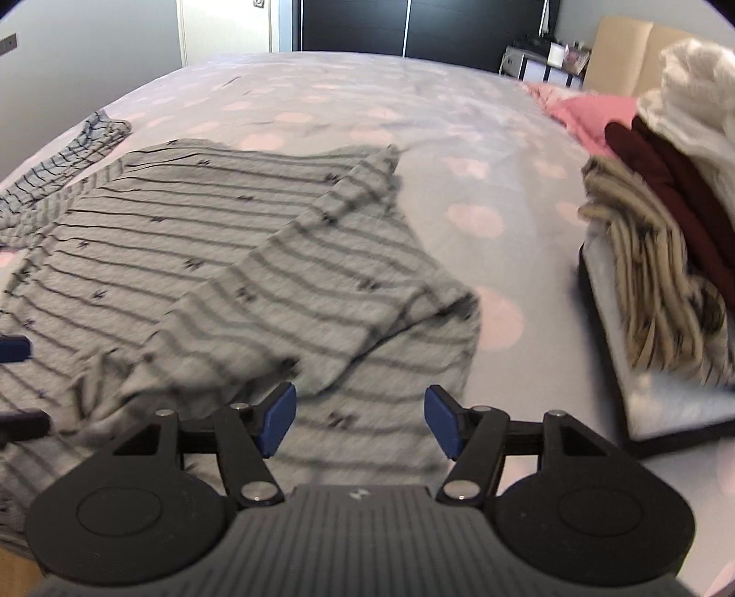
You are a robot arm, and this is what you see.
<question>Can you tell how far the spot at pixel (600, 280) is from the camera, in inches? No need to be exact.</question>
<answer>9 in</answer>
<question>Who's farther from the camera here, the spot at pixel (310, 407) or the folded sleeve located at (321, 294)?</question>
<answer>the folded sleeve located at (321, 294)</answer>
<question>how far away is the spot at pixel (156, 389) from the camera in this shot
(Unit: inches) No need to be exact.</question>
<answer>6 in</answer>
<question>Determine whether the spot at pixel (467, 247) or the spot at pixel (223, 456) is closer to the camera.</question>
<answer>the spot at pixel (223, 456)</answer>
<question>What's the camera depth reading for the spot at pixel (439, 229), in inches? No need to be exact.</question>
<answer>14 in</answer>
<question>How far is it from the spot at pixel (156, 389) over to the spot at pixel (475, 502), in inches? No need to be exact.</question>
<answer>7 in</answer>
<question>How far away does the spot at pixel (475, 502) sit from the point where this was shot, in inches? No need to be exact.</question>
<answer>2 in</answer>
